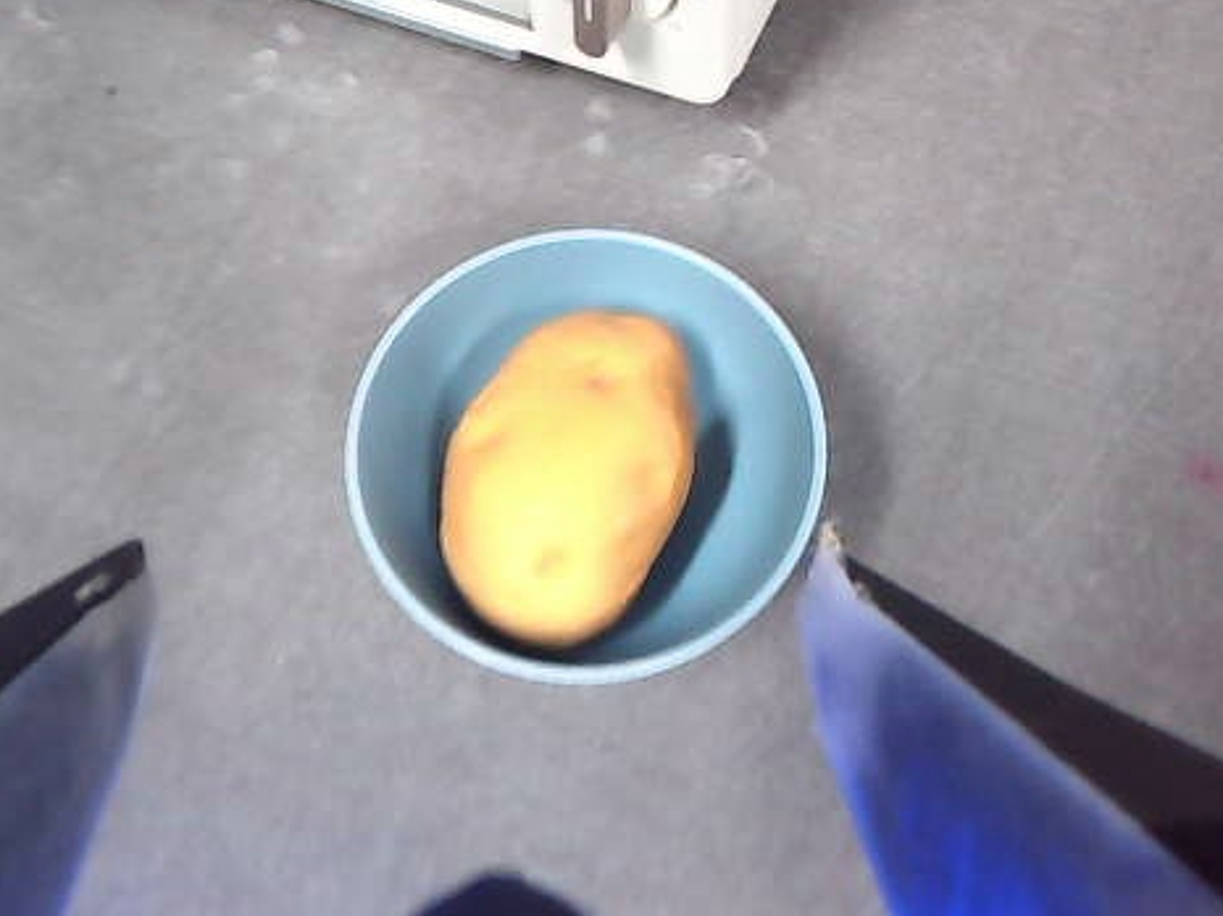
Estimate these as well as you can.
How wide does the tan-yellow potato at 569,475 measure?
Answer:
roughly 0.062 meters
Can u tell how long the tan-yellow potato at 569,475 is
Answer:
roughly 0.093 meters
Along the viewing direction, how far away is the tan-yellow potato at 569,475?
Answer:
roughly 0.294 meters
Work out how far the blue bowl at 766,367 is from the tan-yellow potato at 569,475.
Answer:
roughly 0.064 meters
